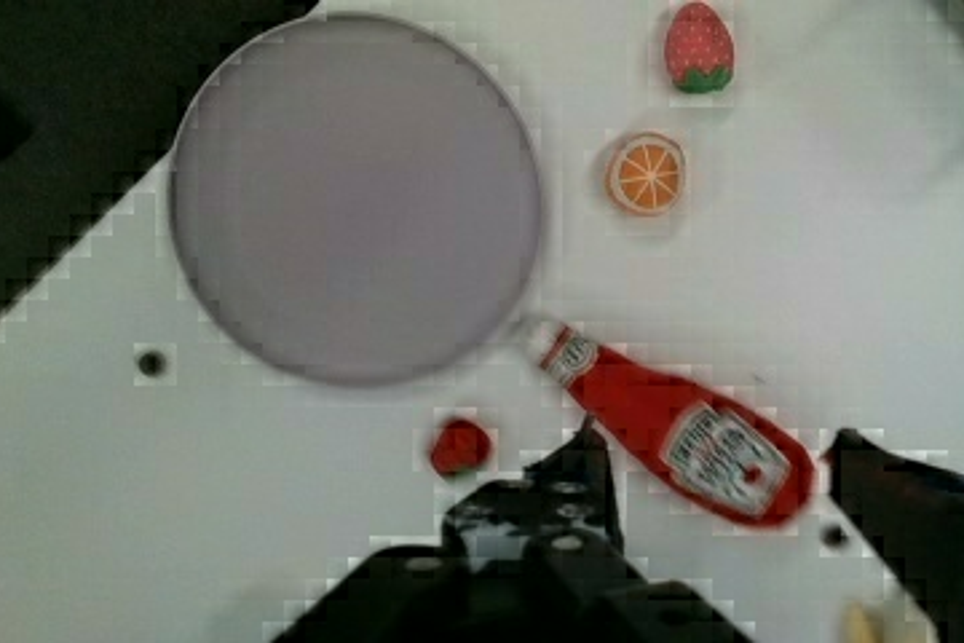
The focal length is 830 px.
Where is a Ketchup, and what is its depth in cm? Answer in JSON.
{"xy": [673, 424], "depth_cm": 53.4}
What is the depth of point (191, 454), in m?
0.563
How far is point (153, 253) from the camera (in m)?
0.561
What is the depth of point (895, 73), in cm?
58.5
